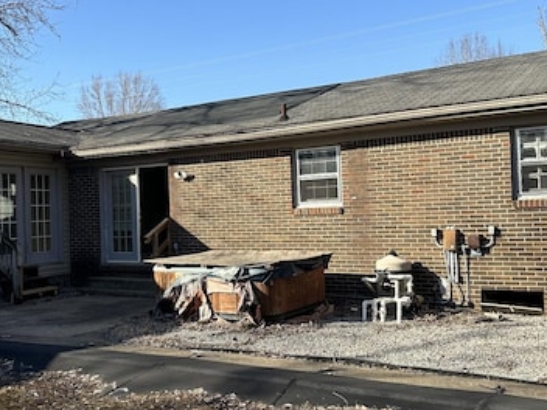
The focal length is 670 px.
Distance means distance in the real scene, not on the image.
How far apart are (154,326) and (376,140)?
4.28 metres

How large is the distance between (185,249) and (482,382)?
276 inches

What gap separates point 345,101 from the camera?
11617 millimetres

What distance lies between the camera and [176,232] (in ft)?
40.0

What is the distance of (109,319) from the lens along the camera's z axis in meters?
9.81

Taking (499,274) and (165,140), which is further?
(165,140)

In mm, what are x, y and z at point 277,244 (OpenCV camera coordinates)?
(46, 649, 11072)

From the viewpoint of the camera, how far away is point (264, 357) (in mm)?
7139

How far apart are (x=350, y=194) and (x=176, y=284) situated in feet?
9.94

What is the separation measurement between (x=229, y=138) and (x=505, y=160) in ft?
13.8

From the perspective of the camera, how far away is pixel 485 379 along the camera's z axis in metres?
6.04

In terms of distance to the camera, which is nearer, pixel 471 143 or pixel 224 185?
pixel 471 143

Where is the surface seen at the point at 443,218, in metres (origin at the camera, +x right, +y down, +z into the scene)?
(2.36, 0.18, 9.80)

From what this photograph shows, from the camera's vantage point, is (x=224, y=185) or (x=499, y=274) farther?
(x=224, y=185)

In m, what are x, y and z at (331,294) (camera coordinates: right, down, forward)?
(0.88, 1.38, 10.57)

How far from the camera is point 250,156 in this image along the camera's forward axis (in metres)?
11.3

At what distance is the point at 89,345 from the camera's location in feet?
25.6

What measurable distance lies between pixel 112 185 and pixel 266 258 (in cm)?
502

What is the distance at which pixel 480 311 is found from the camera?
9518mm

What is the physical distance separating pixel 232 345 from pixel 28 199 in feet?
22.2

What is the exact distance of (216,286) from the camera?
912 centimetres
